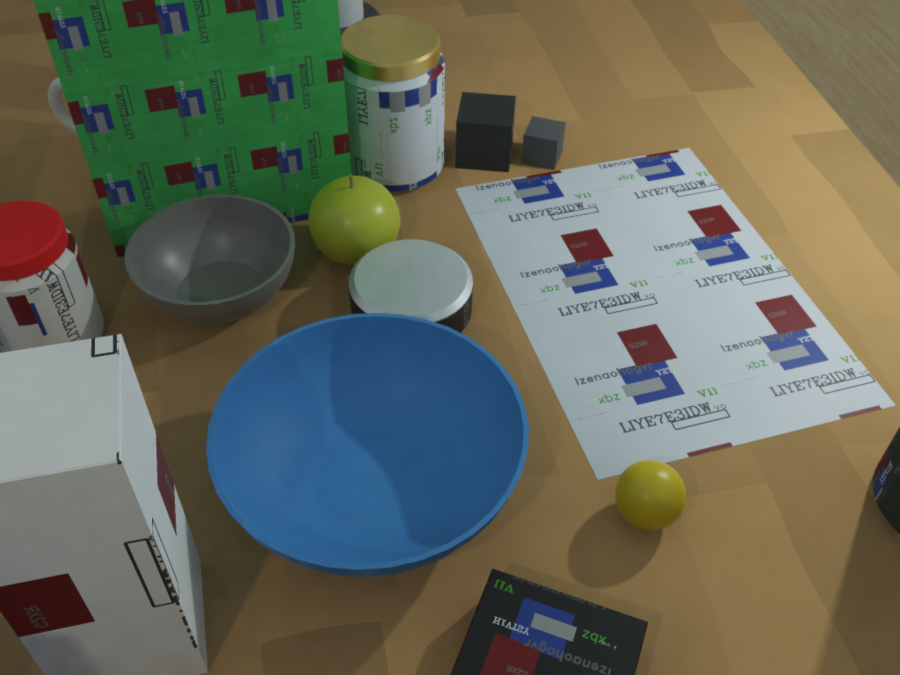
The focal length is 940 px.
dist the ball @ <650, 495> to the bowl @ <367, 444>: 17.4 centimeters
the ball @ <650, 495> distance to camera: 51.8 centimeters
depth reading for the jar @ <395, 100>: 68.9 centimeters
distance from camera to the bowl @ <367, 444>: 57.9 centimeters
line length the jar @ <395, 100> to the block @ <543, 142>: 14.1 centimeters
